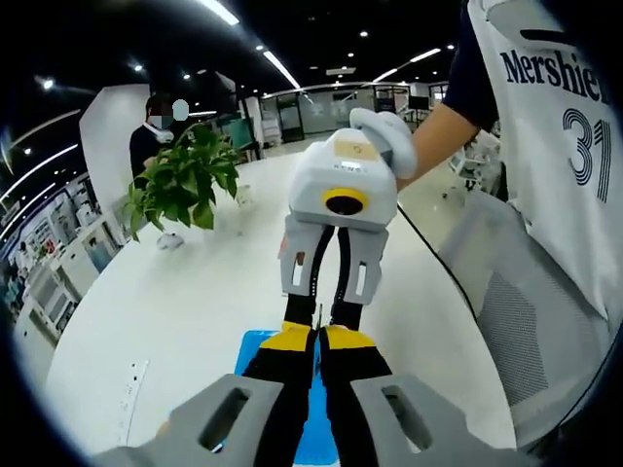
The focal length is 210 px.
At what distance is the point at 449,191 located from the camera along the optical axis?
7.657 feet

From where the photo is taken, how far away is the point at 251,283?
0.402 metres

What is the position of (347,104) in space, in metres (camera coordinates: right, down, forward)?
(0.964, -3.959, 5.328)

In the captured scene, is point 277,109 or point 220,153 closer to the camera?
point 220,153

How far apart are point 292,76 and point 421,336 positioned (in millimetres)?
6254

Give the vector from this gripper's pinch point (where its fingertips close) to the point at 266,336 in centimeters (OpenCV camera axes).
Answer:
(-6.9, 7.7, 12.8)

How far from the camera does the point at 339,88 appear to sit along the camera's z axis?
5055mm

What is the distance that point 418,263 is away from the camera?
378 millimetres

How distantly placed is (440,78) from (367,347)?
7.108m

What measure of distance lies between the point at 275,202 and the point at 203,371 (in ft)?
1.982

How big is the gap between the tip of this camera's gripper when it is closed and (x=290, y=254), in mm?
69

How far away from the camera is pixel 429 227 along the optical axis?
174.6cm

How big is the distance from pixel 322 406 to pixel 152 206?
565 mm

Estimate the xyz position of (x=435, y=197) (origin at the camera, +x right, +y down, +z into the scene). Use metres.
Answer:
(1.488, -0.449, 2.208)

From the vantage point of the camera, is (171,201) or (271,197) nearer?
(171,201)

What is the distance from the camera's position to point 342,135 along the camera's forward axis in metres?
0.122

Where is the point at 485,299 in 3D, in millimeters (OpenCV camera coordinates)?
(335, 128, 287)

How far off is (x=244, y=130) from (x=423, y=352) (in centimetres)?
184.1

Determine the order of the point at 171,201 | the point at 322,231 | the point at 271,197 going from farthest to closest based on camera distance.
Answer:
the point at 271,197 → the point at 171,201 → the point at 322,231

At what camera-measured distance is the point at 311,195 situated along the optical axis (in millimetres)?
125

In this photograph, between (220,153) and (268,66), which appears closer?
(220,153)

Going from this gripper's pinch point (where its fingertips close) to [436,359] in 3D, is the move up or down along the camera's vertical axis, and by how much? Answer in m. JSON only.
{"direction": "down", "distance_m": 0.115}

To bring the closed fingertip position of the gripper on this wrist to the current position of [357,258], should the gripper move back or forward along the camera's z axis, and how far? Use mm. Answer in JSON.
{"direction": "forward", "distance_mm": 46}

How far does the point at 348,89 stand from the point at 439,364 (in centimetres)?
671.4

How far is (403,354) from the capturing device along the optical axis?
0.231 m

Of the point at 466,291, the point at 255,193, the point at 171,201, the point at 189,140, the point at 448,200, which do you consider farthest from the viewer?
the point at 448,200

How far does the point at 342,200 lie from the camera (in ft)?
0.399
